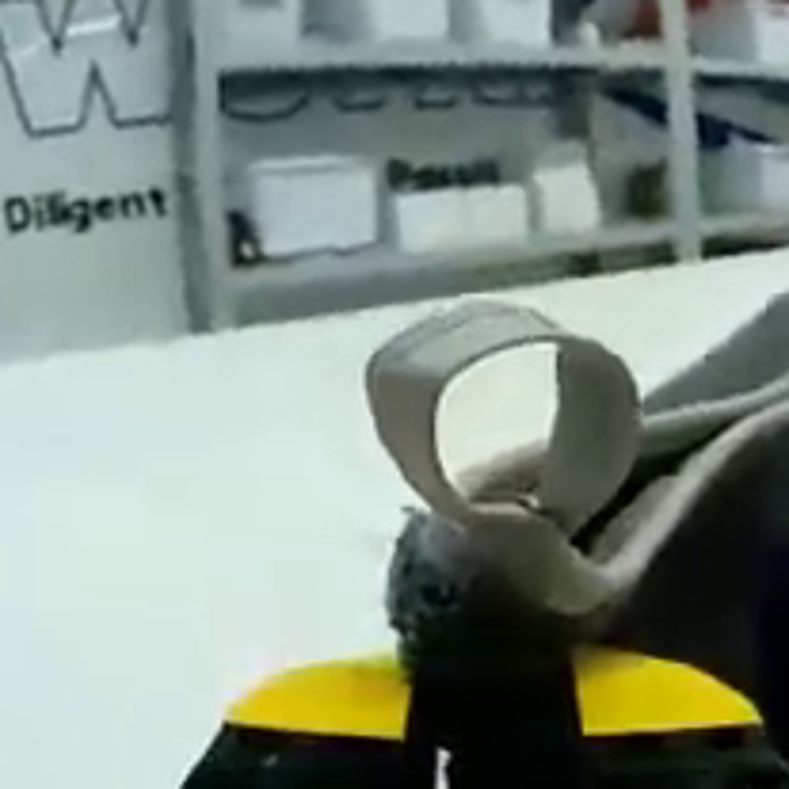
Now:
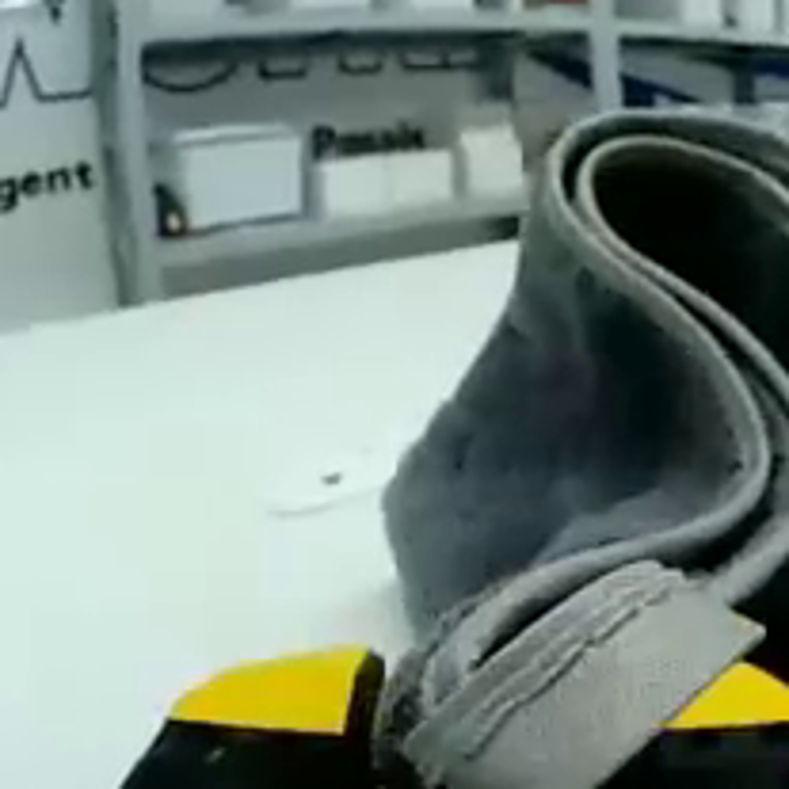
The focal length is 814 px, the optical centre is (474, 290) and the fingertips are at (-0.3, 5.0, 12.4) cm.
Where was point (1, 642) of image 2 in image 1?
[60, 653]
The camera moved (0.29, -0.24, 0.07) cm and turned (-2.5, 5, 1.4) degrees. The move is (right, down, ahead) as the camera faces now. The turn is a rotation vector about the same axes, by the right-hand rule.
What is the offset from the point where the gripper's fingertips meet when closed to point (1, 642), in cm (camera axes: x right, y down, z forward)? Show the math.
In image 1: (60, 653)
Lens distortion: too large to triangulate
Estimated depth: about 23.7 cm
Right of the camera: about -17.1 cm
Down from the camera: about 12.7 cm
Offset = (right, down, depth) - fingertips = (-17.1, 12.7, 23.7) - (-0.3, 5.0, 12.4) = (-16.8, 7.7, 11.3) cm
Between the fingers? no
